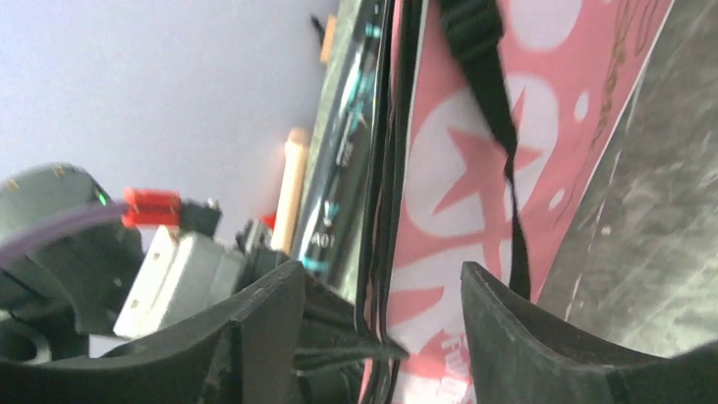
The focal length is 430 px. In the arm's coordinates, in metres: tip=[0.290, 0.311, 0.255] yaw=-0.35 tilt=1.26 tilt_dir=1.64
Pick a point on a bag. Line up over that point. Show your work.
Bag: at (479, 135)
Going straight down, the gripper lands at: (662, 281)
Gap right in the image ≈ -0.003 m
Gap up in the image ≈ 0.064 m
Image right, in the arm's axes = (cos(yaw), sin(yaw)) = (cos(-0.35), sin(-0.35)) = (0.939, -0.343)
Image up, in the arm's axes = (-sin(yaw), cos(yaw)) = (0.343, 0.939)
Move = gap right × image right + gap up × image up = -0.003 × (0.939, -0.343) + 0.064 × (0.343, 0.939) = (0.019, 0.061) m
Target = tip + move = (0.290, 0.311) + (0.019, 0.061) = (0.309, 0.372) m
Distance to move = √(0.019² + 0.061²) = 0.064 m
Lined up before the move (within 0.02 m)? 0.064 ≥ 0.02, so no
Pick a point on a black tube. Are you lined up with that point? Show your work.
Black tube: at (332, 208)
Going straight down, the gripper lands at: (662, 281)
Gap right in the image ≈ -0.363 m
Gap up in the image ≈ 0.101 m
Image right, in the arm's axes = (cos(yaw), sin(yaw)) = (cos(-0.35), sin(-0.35)) = (0.939, -0.343)
Image up, in the arm's axes = (-sin(yaw), cos(yaw)) = (0.343, 0.939)
Move = gap right × image right + gap up × image up = -0.363 × (0.939, -0.343) + 0.101 × (0.343, 0.939) = (-0.306, 0.219) m
Target = tip + move = (0.290, 0.311) + (-0.306, 0.219) = (-0.016, 0.530) m
Distance to move = √((-0.306)² + 0.219²) = 0.376 m
Lined up (within 0.02 m)? 0.376 ≥ 0.02, so no
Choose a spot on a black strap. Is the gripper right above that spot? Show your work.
Black strap: at (470, 15)
Going straight down, the gripper lands at: (662, 281)
Gap right in the image ≈ 0.027 m, ignoring height (the point only appears left of the landing spot because of the viewpoint)
Gap up in the image ≈ 0.093 m
Image right, in the arm's axes = (cos(yaw), sin(yaw)) = (cos(-0.35), sin(-0.35)) = (0.939, -0.343)
Image up, in the arm's axes = (-sin(yaw), cos(yaw)) = (0.343, 0.939)
Move = gap right × image right + gap up × image up = 0.027 × (0.939, -0.343) + 0.093 × (0.343, 0.939) = (0.057, 0.078) m
Target = tip + move = (0.290, 0.311) + (0.057, 0.078) = (0.347, 0.389) m
Distance to move = √(0.057² + 0.078²) = 0.097 m
Lined up (within 0.02 m)? 0.097 ≥ 0.02, so no
